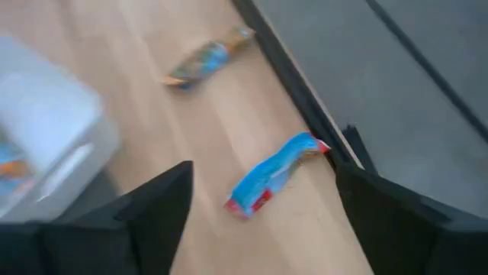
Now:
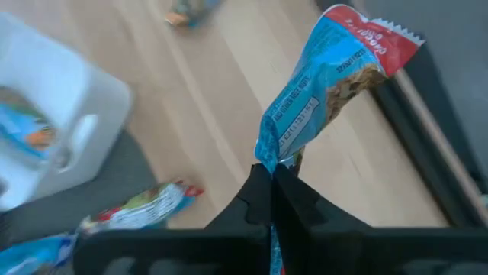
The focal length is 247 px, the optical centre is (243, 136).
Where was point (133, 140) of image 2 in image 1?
[113, 180]
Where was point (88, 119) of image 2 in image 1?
[84, 149]
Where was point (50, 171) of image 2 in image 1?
[29, 195]
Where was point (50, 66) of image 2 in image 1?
[41, 105]
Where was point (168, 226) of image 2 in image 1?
hidden
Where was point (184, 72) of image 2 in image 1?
[172, 124]
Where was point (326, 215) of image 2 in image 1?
on the gripper
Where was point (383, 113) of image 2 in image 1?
[333, 169]
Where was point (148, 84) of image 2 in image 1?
[137, 130]
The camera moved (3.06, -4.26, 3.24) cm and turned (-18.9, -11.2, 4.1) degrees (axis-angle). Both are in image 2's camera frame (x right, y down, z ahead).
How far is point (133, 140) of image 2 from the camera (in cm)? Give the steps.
Same point in image 1: (113, 180)
Lens distortion: small
Without the rotation = (113, 180) rotated by (18.9, 11.2, -4.1) degrees = (171, 104)
Parallax in x = 171 - 133 = 38 px
Pixels from centre = 171 - 243 = -72 px
Depth = (focal length × move right - pixels from centre × move ahead) / parallax = (247 × 3.06 - (-72) × 3.24) / 38 = (755.82 - (-233.28)) / 38 = 989.1 / 38 = 26.0 cm
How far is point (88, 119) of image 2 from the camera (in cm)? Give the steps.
Same point in image 1: (84, 149)
Lens distortion: small
Without the rotation = (84, 149) rotated by (18.9, 11.2, -4.1) degrees = (141, 78)
Parallax in x = 141 - 88 = 53 px
Pixels from centre = 141 - 243 = -102 px
Depth = (focal length × move right - pixels from centre × move ahead) / parallax = (247 × 3.06 - (-102) × 3.24) / 53 = (755.82 - (-330.48)) / 53 = 1086.3 / 53 = 20.5 cm
